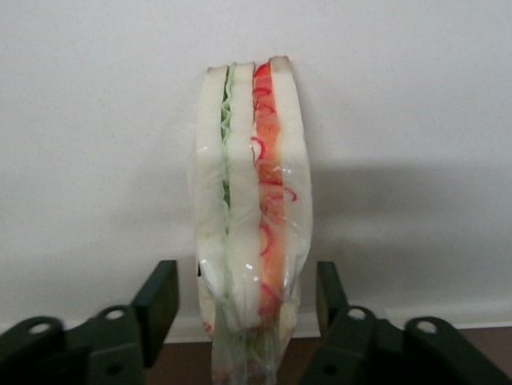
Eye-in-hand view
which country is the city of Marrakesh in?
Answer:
Morocco
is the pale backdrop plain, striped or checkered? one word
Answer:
Plain
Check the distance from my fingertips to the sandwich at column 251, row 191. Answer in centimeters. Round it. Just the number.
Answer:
4
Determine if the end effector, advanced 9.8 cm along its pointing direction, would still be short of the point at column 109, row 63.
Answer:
no
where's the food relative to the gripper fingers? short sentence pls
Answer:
It's between the two gripper fingers, extending up above them.
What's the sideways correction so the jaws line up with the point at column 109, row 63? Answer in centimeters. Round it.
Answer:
left 8
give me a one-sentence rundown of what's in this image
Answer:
A plastic-wrapped sandwich with green and orange-red fillings is in front of a plain white surface, with two black gripper fingers at the bottom corners.
